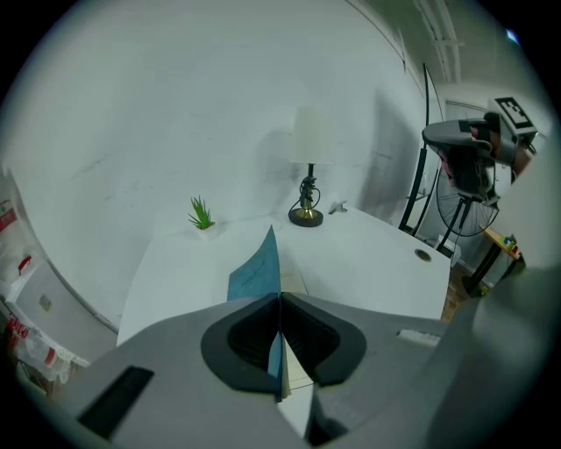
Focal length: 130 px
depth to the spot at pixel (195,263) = 290 millimetres
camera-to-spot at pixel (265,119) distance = 377 millimetres
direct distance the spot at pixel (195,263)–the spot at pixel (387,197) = 1516 millimetres
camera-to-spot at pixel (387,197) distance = 1069 millimetres
